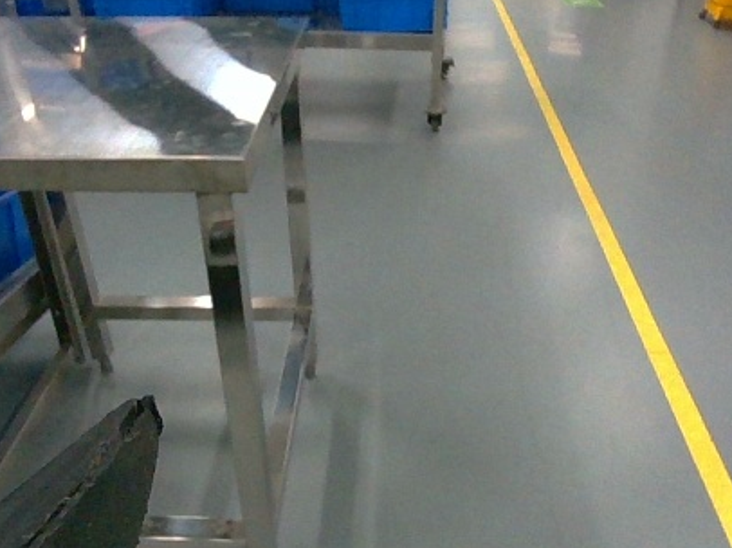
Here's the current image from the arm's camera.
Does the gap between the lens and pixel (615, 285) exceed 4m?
No.

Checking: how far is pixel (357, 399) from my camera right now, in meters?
1.586m.

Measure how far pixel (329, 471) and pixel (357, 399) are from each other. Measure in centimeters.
21.3cm.

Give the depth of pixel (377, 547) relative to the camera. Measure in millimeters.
1260mm.

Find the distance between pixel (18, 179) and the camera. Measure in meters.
0.729m.

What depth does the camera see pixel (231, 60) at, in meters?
1.028m.

